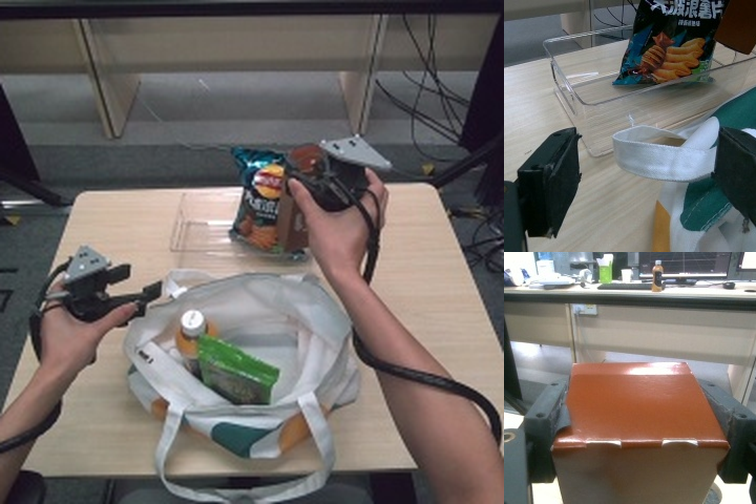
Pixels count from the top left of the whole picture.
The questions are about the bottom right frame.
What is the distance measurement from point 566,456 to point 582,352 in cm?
163.2

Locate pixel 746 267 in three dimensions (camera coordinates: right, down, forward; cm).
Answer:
(70.9, -68.2, 146.9)

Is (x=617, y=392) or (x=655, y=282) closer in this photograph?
(x=617, y=392)

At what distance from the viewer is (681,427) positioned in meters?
0.072

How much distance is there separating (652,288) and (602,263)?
561 mm

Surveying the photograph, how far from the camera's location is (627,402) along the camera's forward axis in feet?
0.257

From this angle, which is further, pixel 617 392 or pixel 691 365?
pixel 691 365

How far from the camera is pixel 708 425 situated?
75 millimetres

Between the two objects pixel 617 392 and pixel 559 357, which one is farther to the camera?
pixel 559 357

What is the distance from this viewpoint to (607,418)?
7.2 cm

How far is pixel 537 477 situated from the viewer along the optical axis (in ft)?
0.228

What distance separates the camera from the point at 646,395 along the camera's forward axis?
8.3cm

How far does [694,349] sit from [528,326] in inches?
46.59

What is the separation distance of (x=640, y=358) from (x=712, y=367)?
0.670m

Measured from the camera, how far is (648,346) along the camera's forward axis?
1520 mm

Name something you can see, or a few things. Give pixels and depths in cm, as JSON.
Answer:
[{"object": "brown carton", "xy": [639, 409], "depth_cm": 7.6}]

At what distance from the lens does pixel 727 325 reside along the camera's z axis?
1.354 m

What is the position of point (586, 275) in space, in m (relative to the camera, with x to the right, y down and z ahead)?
(-0.337, -0.789, 1.732)
